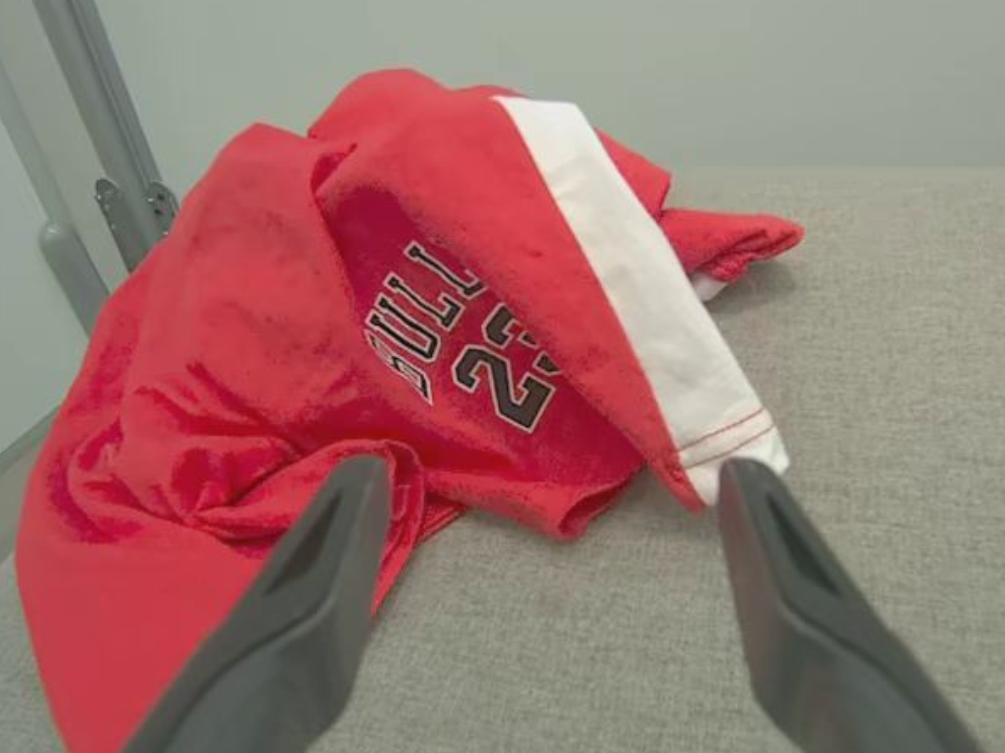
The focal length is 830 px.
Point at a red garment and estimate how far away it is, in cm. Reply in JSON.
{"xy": [409, 297], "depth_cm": 24.5}
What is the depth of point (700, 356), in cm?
21.3
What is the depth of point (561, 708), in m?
0.200
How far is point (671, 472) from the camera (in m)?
0.219
